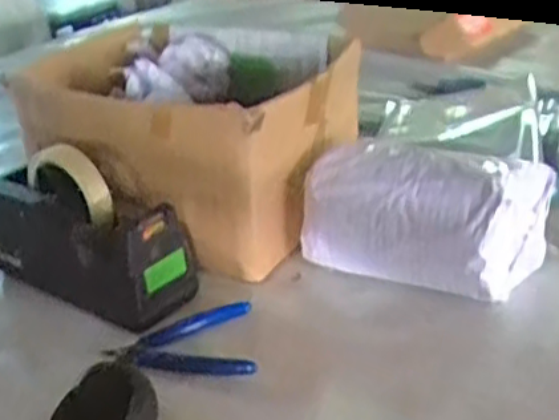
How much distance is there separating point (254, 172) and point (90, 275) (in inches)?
6.04

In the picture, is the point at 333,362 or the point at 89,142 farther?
the point at 89,142

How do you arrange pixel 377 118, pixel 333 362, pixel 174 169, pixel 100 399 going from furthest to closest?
pixel 377 118 > pixel 174 169 > pixel 333 362 > pixel 100 399

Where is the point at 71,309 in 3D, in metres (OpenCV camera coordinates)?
(-0.177, 0.084, 0.659)

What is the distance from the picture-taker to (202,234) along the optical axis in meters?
0.666

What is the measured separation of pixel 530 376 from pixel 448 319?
3.03 inches

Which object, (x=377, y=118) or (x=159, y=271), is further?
(x=377, y=118)

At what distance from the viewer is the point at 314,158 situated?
704 mm

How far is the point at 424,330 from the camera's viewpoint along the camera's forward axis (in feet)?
1.978

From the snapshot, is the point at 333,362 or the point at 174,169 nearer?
the point at 333,362

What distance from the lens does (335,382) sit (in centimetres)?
55.4

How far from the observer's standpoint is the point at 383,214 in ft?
2.021

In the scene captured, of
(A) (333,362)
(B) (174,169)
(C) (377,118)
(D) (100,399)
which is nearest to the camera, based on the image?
(D) (100,399)

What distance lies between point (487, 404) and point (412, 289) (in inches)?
4.93

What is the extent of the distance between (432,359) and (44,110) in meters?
0.404

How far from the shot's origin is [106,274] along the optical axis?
1.973 feet

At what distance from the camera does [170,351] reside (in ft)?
1.944

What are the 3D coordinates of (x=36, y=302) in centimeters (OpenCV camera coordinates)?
(-21.1, 8.0, 67.3)

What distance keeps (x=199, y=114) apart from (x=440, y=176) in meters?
0.194

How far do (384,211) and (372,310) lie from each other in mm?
78

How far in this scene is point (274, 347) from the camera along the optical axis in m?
0.592

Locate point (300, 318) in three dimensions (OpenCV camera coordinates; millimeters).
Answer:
(17, 87, 629)

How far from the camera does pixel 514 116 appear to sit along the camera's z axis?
2.676 feet
